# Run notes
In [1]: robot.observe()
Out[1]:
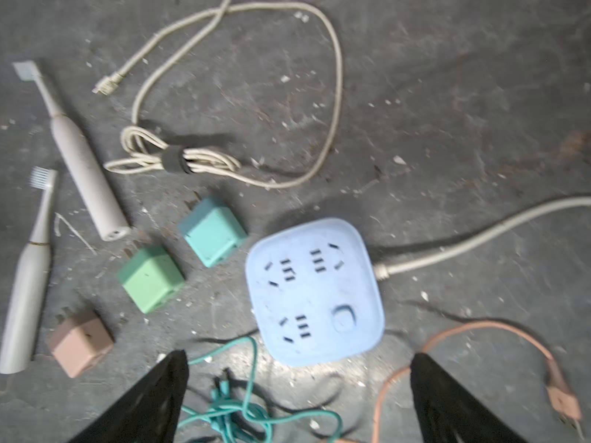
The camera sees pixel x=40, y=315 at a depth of 290 mm.
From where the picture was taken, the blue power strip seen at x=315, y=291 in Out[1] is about 188 mm away.
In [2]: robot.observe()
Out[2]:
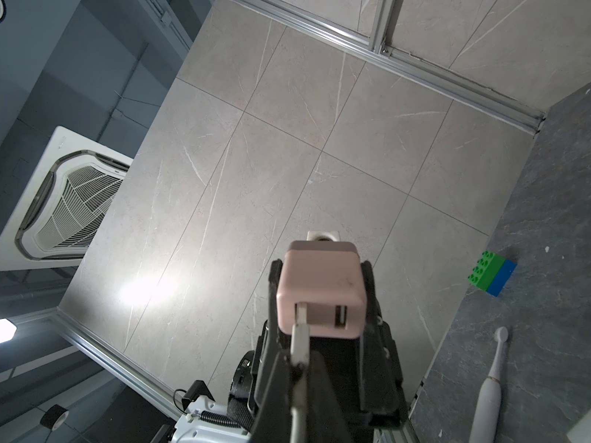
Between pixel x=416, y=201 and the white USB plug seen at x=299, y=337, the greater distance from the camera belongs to pixel x=416, y=201.
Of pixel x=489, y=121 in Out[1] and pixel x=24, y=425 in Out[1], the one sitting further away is pixel x=24, y=425 in Out[1].
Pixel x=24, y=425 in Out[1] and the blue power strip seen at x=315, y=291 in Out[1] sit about 385 mm from each other.
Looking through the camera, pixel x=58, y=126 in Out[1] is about 261 mm away.
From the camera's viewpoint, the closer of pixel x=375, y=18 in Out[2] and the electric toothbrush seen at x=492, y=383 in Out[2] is the electric toothbrush seen at x=492, y=383 in Out[2].
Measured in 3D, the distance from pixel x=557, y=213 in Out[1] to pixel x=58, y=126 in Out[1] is 453 mm.
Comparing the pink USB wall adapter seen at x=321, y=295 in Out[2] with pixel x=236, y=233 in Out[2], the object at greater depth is pixel x=236, y=233 in Out[2].
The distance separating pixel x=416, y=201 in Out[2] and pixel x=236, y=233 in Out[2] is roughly 479 mm.
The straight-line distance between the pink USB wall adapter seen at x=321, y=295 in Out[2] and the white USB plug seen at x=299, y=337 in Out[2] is 22 mm.
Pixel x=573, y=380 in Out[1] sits 176 mm from the camera.
